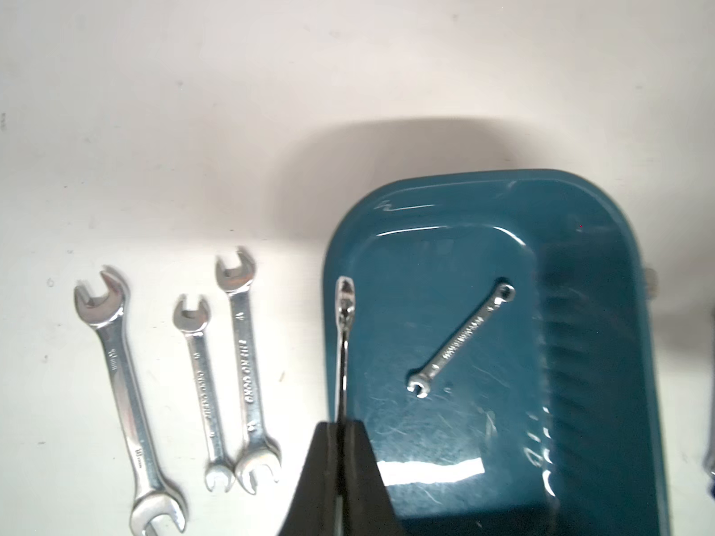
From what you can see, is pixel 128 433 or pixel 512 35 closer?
pixel 128 433

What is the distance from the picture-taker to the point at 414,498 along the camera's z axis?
0.691 feet

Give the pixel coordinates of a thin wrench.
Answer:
(343, 334)

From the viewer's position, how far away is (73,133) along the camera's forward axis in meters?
0.20

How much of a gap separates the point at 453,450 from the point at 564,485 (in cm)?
7.7

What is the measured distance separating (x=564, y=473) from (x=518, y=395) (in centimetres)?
5.5

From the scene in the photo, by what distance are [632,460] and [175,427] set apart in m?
0.28

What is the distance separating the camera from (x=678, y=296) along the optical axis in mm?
233

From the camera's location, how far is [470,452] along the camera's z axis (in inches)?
8.44

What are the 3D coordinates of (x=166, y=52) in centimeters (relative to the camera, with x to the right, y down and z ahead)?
(-13.6, -14.4, 20.4)

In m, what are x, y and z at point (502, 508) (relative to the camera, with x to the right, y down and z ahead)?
(0.100, 0.156, 0.216)

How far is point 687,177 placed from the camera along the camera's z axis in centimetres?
23.7

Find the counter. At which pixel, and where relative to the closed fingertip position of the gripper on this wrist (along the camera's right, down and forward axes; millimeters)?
(103, 139), offset (-173, -133, 103)

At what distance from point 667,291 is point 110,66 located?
0.43 meters

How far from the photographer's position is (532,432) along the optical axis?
0.22m

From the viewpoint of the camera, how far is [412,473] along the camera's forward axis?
0.691 ft

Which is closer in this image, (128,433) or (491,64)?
(128,433)

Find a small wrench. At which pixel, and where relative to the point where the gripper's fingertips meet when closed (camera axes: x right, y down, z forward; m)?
(457, 341), offset (0.074, -0.002, 0.118)

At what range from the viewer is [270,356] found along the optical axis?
0.676 ft

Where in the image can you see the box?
[590,371]
